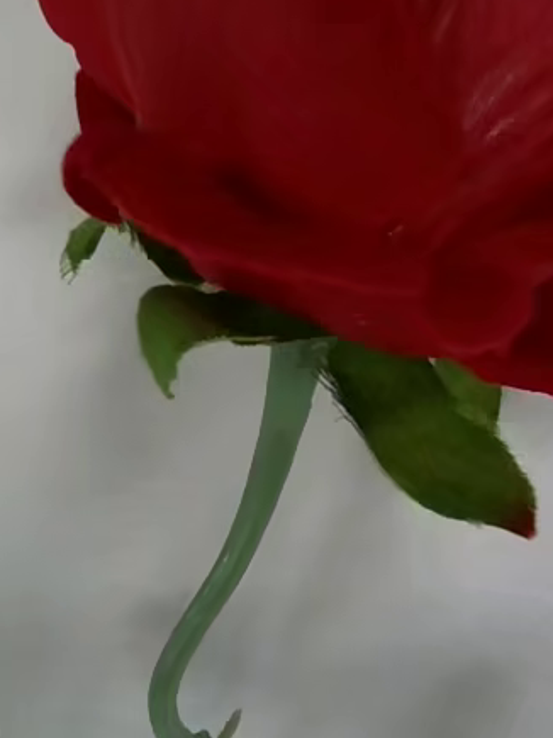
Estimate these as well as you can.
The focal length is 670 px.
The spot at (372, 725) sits 5.4 in from the camera.
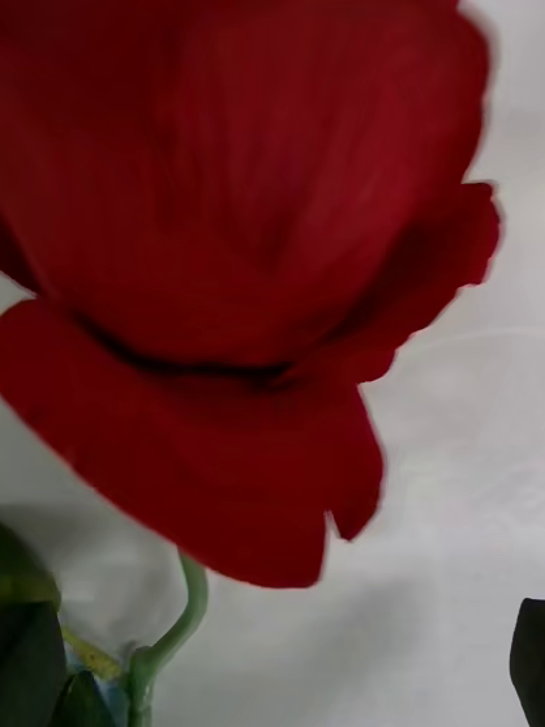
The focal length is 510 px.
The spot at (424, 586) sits 5.0 in from the camera.
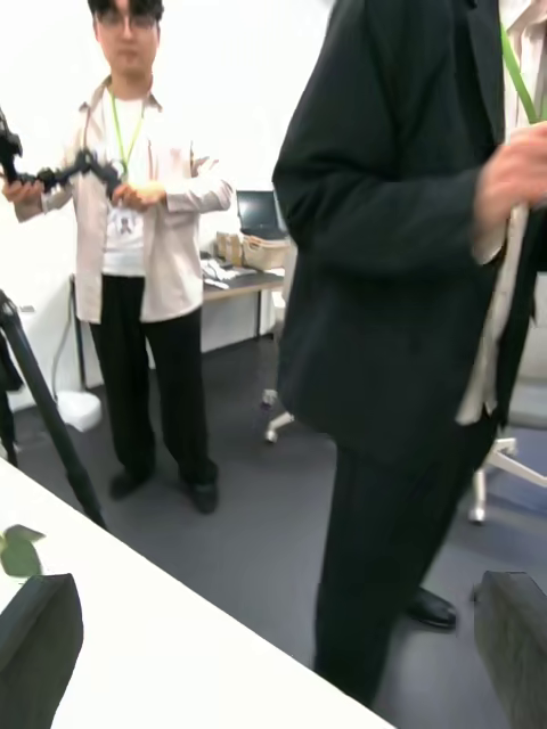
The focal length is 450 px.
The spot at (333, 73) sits 19.2 in from the camera.
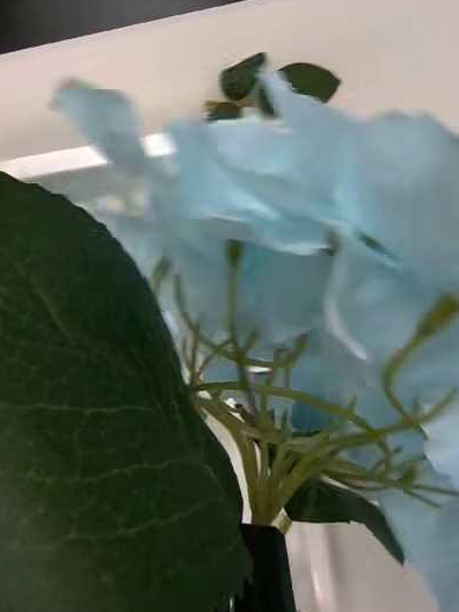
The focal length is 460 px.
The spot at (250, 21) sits 15.8 in from the camera.
